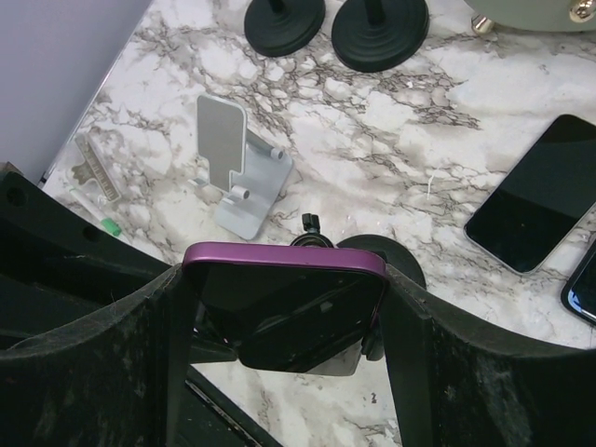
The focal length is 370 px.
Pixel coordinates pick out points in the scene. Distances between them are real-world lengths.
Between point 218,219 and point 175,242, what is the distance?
70mm

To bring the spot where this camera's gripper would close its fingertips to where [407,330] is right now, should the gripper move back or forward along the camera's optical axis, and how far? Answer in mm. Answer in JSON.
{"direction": "back", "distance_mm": 46}

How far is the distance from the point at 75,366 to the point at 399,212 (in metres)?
0.342

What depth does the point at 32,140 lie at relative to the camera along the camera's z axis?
59.1cm

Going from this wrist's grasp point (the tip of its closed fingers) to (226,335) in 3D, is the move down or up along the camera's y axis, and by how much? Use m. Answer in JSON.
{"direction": "down", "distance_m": 0.031}

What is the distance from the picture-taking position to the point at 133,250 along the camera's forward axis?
0.572 ft

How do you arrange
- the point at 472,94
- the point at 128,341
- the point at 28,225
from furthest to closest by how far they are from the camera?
the point at 472,94, the point at 28,225, the point at 128,341

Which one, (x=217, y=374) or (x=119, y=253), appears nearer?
(x=119, y=253)

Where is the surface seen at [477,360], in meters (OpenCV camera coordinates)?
(0.030, 0.023, 0.062)

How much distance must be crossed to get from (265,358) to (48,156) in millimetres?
635

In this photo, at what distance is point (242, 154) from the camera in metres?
0.343

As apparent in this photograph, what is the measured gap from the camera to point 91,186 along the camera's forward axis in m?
0.539

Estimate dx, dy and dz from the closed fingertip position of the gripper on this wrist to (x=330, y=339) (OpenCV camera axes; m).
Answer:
(0.019, 0.031, 0.015)

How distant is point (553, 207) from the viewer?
31.9 cm

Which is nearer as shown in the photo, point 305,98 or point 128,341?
point 128,341

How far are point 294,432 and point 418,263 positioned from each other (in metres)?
0.209

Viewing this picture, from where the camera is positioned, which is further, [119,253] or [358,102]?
[358,102]

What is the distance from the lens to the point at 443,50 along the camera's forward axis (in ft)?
1.301

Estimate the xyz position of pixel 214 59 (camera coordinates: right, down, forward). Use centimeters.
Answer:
(-12.2, -23.6, 51.2)

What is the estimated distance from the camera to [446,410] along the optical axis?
7.6 centimetres

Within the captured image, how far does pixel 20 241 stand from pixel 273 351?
11.8 cm

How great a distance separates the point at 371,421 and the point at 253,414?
12.3cm

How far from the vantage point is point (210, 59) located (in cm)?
51.5

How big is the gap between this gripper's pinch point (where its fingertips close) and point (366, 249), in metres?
0.227

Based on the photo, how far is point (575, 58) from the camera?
34.8cm

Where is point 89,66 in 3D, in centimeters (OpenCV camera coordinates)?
(-35.7, -27.0, 61.0)

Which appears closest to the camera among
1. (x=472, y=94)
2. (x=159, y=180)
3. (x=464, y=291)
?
(x=464, y=291)
